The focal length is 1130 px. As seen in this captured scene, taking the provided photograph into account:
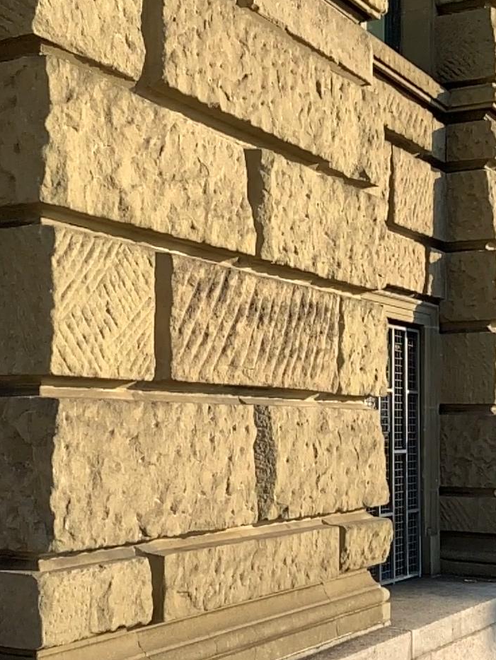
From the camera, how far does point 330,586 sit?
4.71 metres

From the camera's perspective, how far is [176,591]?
12.4 ft

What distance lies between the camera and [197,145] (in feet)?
13.3

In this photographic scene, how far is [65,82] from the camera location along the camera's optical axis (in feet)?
11.1

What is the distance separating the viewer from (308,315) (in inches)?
185

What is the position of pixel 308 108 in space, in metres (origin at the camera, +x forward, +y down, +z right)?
(4.89, -0.96, 0.27)

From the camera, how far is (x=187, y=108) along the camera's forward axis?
399cm

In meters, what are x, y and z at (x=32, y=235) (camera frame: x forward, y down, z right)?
(3.40, -0.28, -0.64)

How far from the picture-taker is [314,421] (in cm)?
466

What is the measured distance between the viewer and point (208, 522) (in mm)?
3945

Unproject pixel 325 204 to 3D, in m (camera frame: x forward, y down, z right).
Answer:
(4.97, -0.56, 0.34)

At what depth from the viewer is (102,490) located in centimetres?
342

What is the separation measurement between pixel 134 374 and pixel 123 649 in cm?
86
